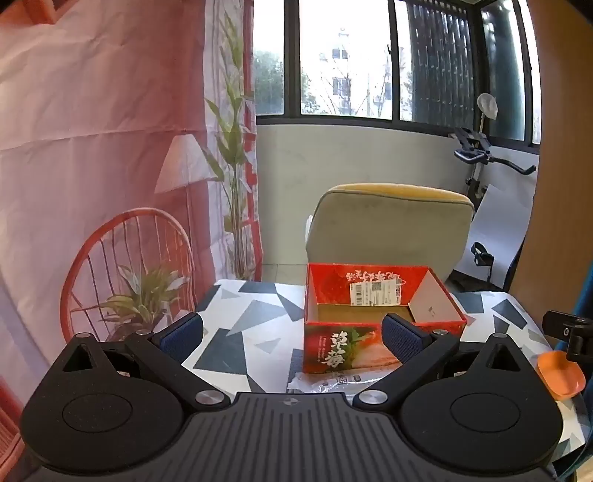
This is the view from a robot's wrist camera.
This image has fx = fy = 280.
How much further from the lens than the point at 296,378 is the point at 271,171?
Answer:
132.6 centimeters
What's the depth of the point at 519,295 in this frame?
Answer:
67.5 centimeters
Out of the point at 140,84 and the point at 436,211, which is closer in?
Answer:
the point at 140,84
